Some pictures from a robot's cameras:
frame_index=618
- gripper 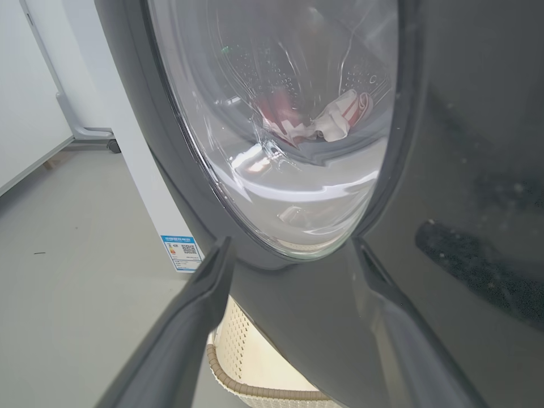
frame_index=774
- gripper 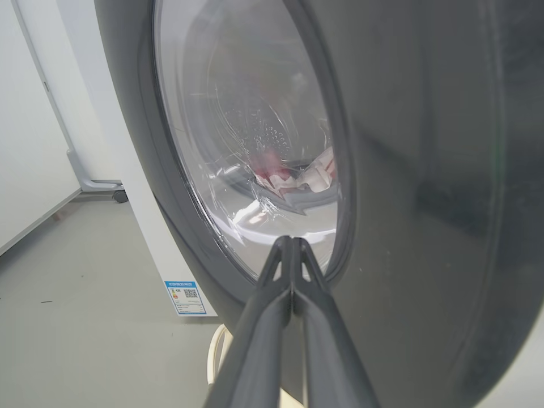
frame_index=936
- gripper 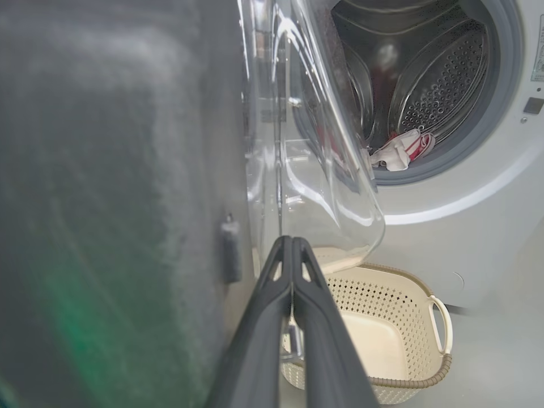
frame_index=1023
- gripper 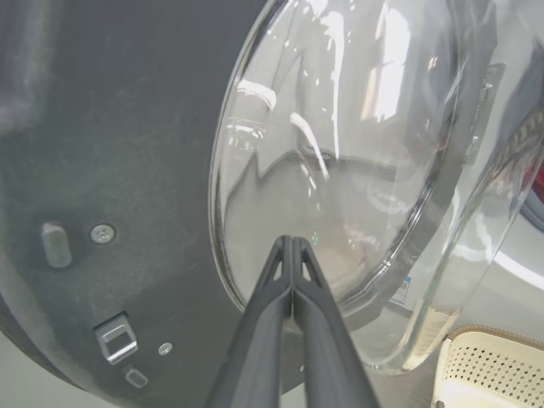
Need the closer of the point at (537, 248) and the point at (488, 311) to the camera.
point at (537, 248)
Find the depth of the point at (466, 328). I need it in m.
0.439
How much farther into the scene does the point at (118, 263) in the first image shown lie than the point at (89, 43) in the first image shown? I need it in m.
0.252
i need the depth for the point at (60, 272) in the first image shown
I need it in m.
0.565
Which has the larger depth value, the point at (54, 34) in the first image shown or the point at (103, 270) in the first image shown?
point at (54, 34) in the first image shown
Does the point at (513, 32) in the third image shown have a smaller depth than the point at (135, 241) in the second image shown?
Yes
